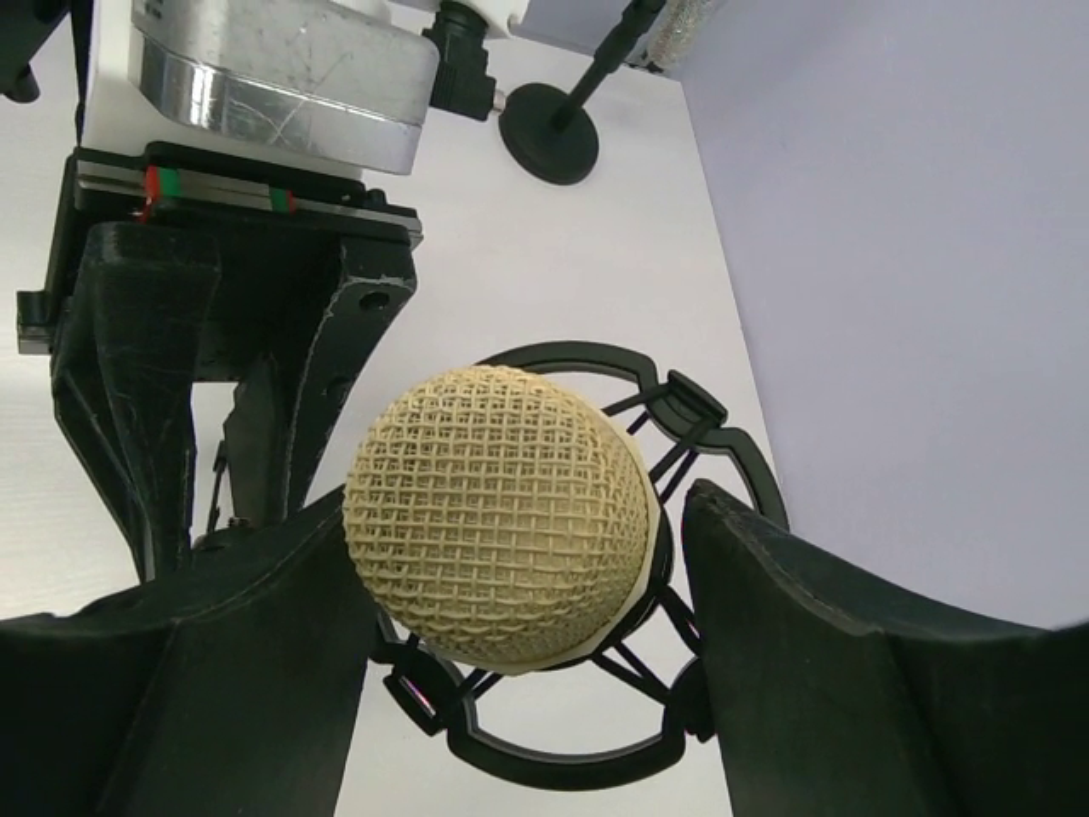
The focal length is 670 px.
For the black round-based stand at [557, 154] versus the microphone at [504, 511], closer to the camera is the microphone.
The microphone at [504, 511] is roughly 5.0 centimeters across.
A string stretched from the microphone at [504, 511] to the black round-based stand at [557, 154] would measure 61.5 centimeters.
